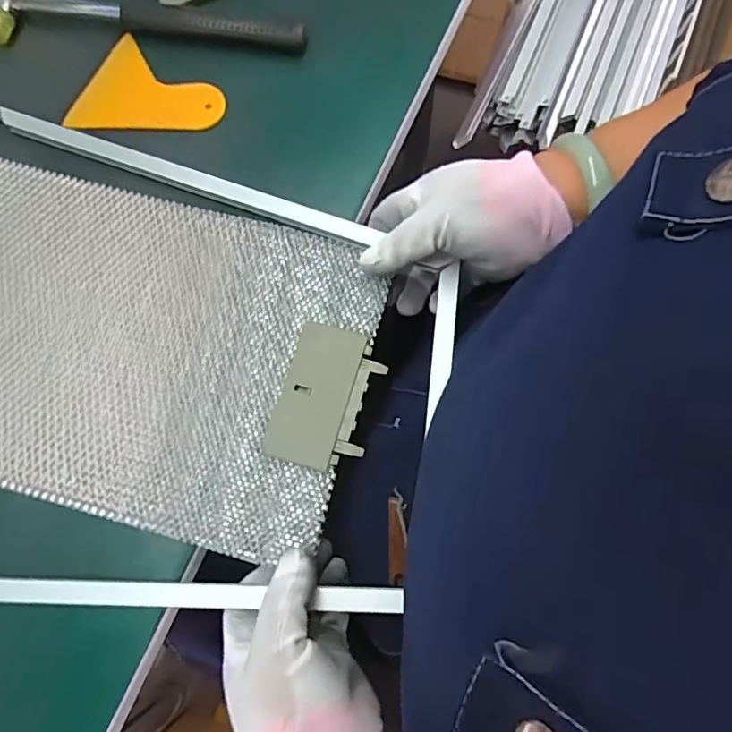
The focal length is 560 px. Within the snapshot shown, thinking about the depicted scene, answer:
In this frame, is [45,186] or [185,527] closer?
[185,527]

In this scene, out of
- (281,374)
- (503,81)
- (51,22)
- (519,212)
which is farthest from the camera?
(503,81)

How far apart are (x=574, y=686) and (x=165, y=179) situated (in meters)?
0.363

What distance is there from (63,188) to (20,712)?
1.230ft

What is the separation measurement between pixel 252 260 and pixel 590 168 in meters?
0.209

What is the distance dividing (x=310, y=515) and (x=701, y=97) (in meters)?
0.269

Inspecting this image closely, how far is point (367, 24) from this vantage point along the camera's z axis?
42.8 centimetres

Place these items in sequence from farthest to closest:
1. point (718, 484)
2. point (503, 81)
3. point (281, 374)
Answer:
1. point (503, 81)
2. point (281, 374)
3. point (718, 484)

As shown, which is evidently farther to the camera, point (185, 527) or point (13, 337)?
point (13, 337)

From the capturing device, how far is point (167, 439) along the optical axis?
335 millimetres

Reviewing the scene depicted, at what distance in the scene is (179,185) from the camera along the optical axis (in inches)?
14.76

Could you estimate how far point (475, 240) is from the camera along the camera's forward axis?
31.5 centimetres

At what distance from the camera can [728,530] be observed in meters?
0.138

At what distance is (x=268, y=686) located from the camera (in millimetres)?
255

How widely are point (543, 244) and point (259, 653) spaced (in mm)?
260

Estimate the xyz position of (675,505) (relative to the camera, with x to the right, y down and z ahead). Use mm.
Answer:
(83, 37, 149)

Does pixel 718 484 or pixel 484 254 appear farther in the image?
pixel 484 254

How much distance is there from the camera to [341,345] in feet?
1.123

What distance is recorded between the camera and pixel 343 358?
0.340 m

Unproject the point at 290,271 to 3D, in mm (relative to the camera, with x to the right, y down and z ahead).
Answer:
(-49, -61, 362)

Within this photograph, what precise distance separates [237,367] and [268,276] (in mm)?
63

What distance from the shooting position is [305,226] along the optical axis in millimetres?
360

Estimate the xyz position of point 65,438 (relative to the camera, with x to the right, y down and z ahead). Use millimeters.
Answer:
(-180, 44, 334)
